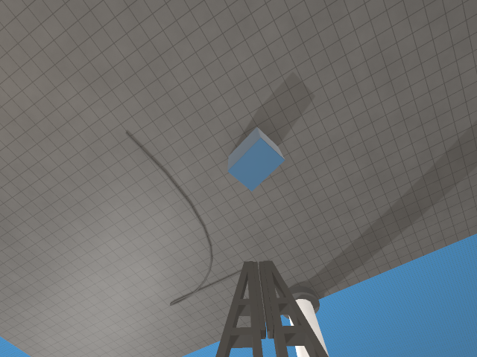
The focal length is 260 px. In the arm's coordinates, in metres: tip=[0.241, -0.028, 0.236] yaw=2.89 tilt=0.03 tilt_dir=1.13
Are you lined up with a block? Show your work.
Block: pixel (254, 159)
Spot straight below the gripper: (241, 125)
Error right in the picture ≈ 0.016 m
Error up in the picture ≈ -0.035 m
Picture right, in the arm's axes = (cos(yaw), sin(yaw)) = (cos(2.89), sin(2.89)) = (-0.969, 0.249)
Picture up, in the arm's axes = (-sin(yaw), cos(yaw)) = (-0.249, -0.969)
Move = error right · picture right + error up · picture up = 0.016 · (-0.969, 0.249) + (-0.035) · (-0.249, -0.969) = (-0.007, 0.038) m
New position = tip + move = (0.241, -0.028) + (-0.007, 0.038) = (0.234, 0.010) m
Length of the move = √((-0.007)² + 0.038²) = 0.039 m
Lined up (within 0.02 m)? 0.039 ≥ 0.02, so no
